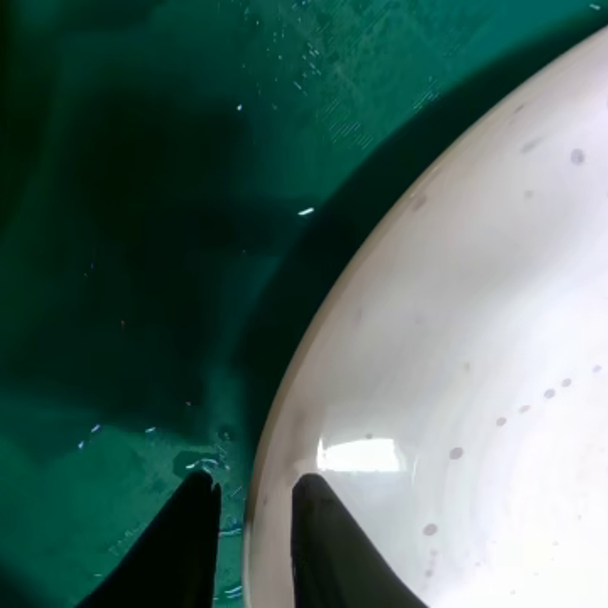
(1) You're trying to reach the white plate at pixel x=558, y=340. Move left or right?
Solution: Right
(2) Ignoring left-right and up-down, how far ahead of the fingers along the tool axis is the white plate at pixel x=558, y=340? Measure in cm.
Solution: 1.4 centimeters
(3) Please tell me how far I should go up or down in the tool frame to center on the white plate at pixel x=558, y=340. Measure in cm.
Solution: Up 2.4 centimeters
